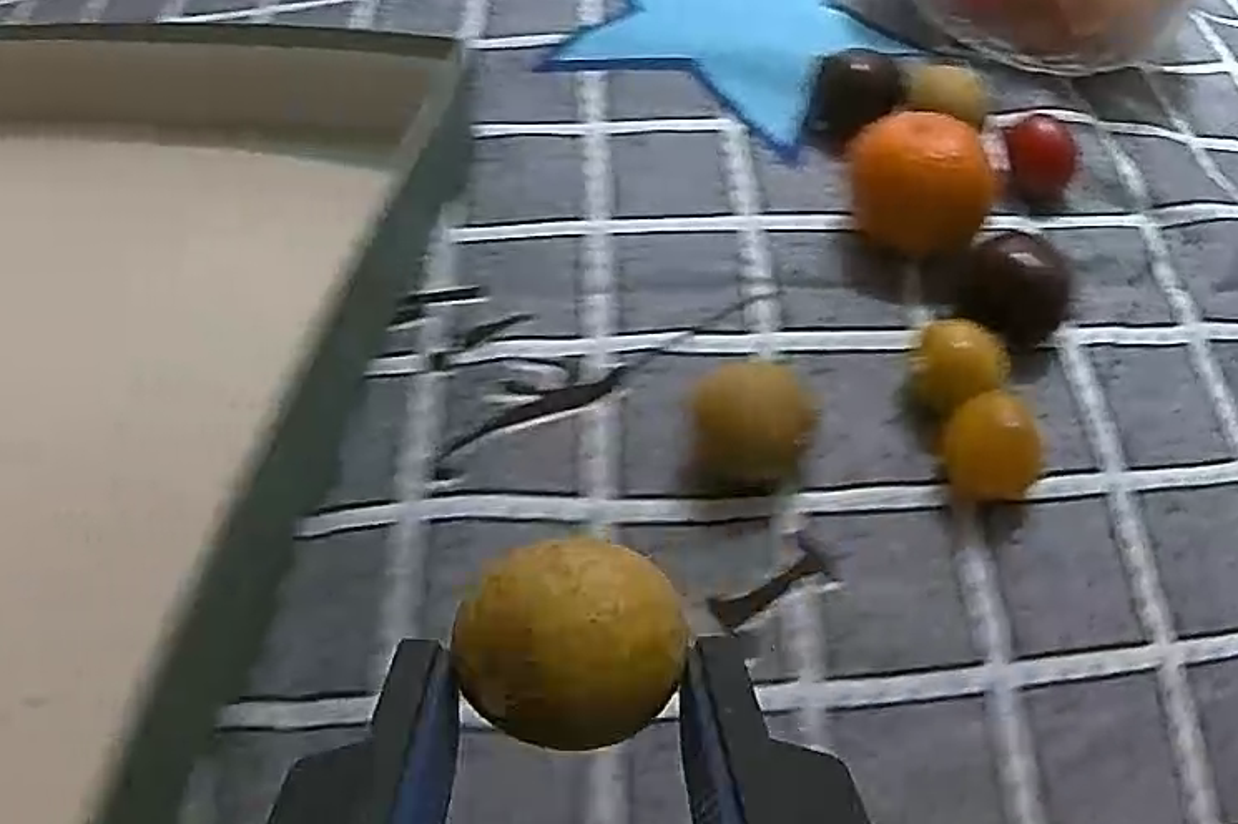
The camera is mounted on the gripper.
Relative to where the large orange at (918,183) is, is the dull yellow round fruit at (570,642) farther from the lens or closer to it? closer
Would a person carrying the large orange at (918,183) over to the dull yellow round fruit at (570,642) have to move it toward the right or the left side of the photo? left
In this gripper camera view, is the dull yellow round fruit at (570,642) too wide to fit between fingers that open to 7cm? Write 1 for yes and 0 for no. 0
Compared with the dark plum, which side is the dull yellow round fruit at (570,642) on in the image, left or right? left
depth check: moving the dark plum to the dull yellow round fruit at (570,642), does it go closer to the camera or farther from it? closer
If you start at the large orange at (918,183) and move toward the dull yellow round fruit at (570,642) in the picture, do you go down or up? down
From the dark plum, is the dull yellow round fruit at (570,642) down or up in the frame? down
